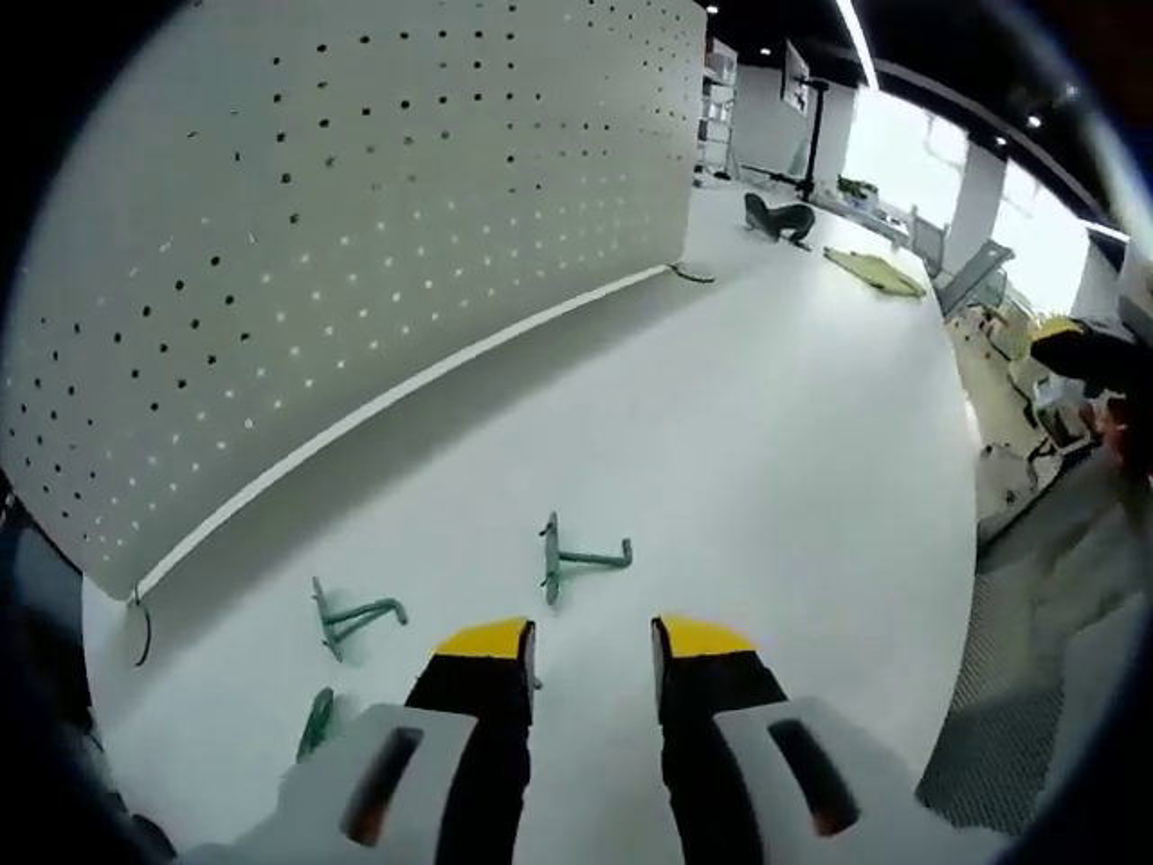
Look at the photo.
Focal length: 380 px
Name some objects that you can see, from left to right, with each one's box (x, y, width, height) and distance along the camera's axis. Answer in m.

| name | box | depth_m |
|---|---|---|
| dark green object | [313, 577, 96, 84] | 0.151 |
| dark green object | [540, 512, 92, 94] | 0.167 |
| green cloth | [823, 247, 103, 52] | 0.568 |

